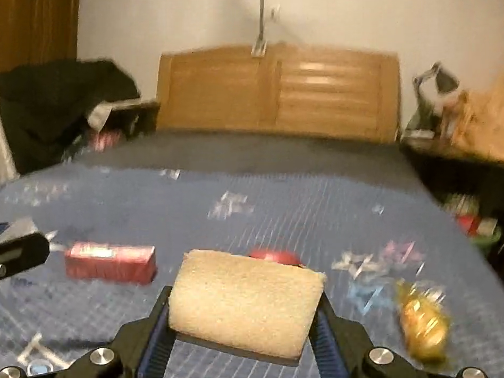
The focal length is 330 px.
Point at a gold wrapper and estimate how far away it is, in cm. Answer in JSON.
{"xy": [423, 321], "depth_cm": 27.1}
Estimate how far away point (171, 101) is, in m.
1.985
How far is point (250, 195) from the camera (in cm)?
80.2
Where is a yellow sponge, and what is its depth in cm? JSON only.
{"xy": [252, 307], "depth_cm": 10.0}
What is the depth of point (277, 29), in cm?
171.5
